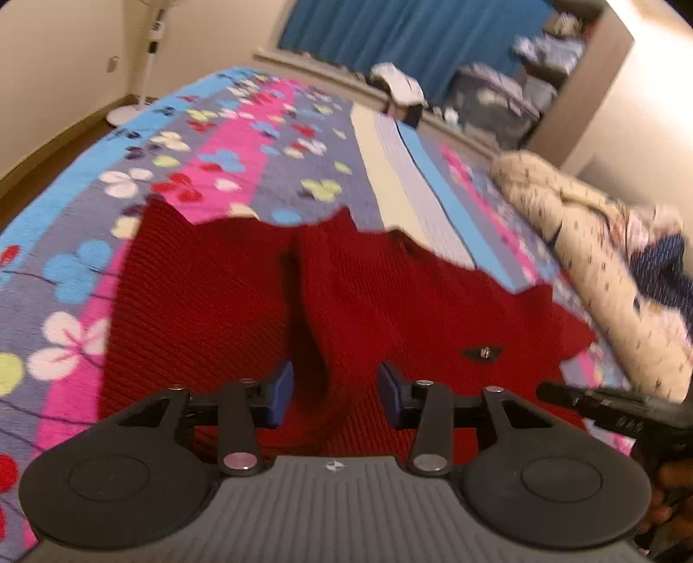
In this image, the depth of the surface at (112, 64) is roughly 107 centimeters.
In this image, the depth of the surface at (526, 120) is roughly 175 centimeters.
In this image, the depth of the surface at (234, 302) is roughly 23 centimeters.
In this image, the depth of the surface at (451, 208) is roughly 73 centimeters.
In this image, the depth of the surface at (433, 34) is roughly 179 centimeters.
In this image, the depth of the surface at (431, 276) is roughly 41 centimeters.
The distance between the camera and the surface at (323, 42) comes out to 185 centimeters.
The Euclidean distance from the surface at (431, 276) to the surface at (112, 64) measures 188 centimeters.
